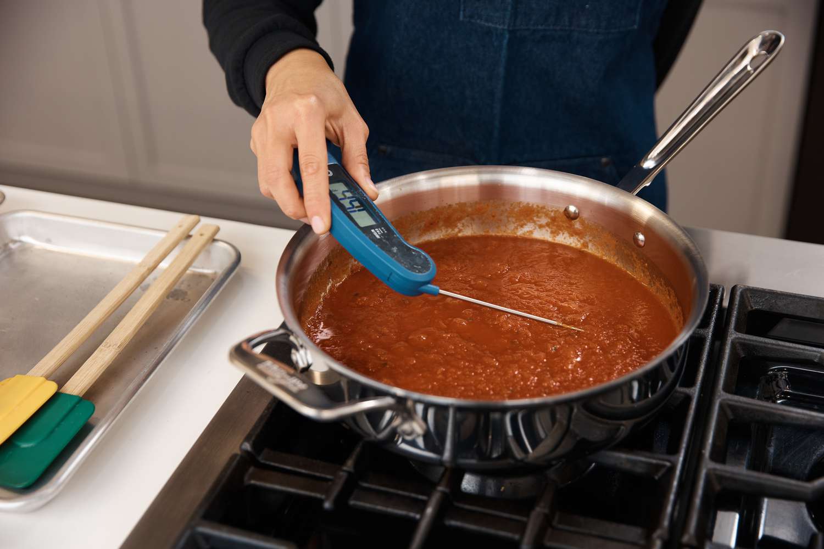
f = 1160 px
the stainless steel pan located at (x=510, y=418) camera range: 29.1 in.
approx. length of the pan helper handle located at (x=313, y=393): 5.2 in.
